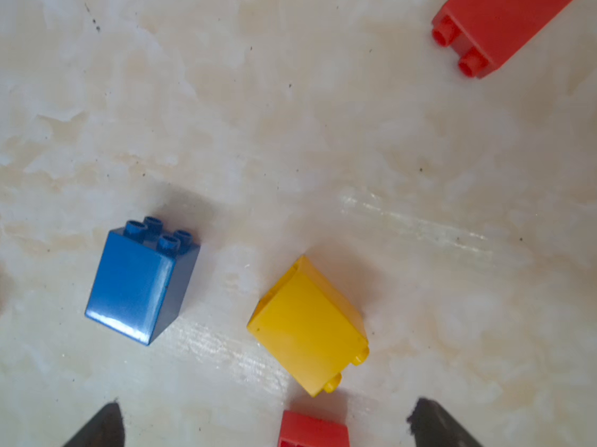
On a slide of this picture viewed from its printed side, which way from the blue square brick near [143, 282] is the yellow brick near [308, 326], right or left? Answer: Right.
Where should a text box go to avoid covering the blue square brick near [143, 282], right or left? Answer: Right.
